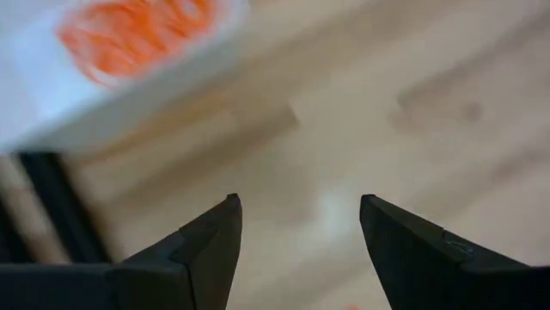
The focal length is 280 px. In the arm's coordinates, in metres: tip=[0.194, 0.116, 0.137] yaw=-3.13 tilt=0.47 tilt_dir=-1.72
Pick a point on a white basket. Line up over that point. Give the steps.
White basket: at (51, 95)
Spot straight below the gripper: (275, 196)
Gap right in the picture ≈ -0.201 m
Gap up in the picture ≈ 0.090 m
Picture right, in the arm's axes = (cos(yaw), sin(yaw)) = (cos(-3.13), sin(-3.13)) = (-1.000, -0.012)
Picture up, in the arm's axes = (-sin(yaw), cos(yaw)) = (0.012, -1.000)
Move = gap right × picture right + gap up × picture up = -0.201 × (-1.000, -0.012) + 0.090 × (0.012, -1.000) = (0.202, -0.088) m
New position = tip + move = (0.194, 0.116) + (0.202, -0.088) = (0.396, 0.028) m
Distance to move = √(0.202² + (-0.088)²) = 0.220 m
Lined up already (within 0.02 m)? 0.220 ≥ 0.02, so no
